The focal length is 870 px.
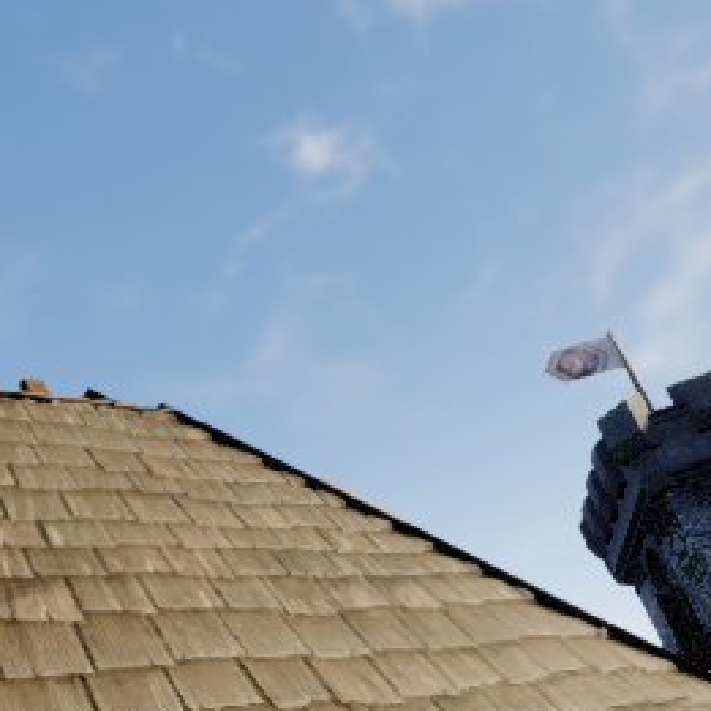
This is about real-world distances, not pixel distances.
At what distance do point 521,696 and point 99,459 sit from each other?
2690 millimetres

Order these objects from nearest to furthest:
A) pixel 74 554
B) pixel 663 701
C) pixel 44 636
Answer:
pixel 44 636, pixel 74 554, pixel 663 701

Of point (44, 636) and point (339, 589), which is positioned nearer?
point (44, 636)

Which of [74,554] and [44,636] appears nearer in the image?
[44,636]

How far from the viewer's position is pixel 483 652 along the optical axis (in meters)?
4.23

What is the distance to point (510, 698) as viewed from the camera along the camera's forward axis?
3.85 meters

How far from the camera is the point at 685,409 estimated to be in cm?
3030

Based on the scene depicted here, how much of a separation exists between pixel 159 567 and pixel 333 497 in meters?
1.82

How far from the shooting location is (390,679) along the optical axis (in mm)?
3674

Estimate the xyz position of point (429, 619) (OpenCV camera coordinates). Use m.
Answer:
(0.37, 1.39, 4.38)

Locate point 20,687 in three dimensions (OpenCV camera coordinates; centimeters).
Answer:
(-116, 117, 284)

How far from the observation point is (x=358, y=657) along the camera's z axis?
12.4ft

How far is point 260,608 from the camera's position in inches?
154

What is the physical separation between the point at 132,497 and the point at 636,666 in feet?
9.44

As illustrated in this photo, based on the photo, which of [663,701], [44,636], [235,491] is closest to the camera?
[44,636]

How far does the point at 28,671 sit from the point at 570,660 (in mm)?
2733

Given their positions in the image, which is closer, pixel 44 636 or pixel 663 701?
pixel 44 636

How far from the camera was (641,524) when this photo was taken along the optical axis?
31843 mm

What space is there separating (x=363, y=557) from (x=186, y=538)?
1.09 m

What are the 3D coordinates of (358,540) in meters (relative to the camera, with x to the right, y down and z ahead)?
(0.01, 1.13, 5.06)

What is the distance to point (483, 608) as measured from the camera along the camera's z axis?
4750 mm

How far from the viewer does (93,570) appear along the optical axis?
147 inches

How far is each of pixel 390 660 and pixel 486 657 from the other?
1.94 feet
